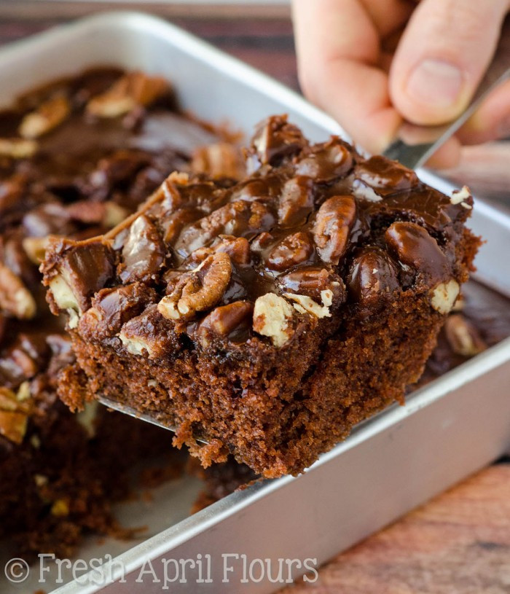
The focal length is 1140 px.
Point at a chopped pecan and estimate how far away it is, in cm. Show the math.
Position in the image: (225, 224)
Endpoints: (175, 243), (268, 208)
Span in the image = sqrt((268 - 175)^2 + (243 - 208)^2) = 99 px
Actual span: about 2.2 cm
Distance = focal length * actual span / span in the image = 1140 * 2.2 / 99 = 25.3 cm
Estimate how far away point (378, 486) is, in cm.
28.2
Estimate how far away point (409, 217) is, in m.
0.26
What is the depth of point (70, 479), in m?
0.32
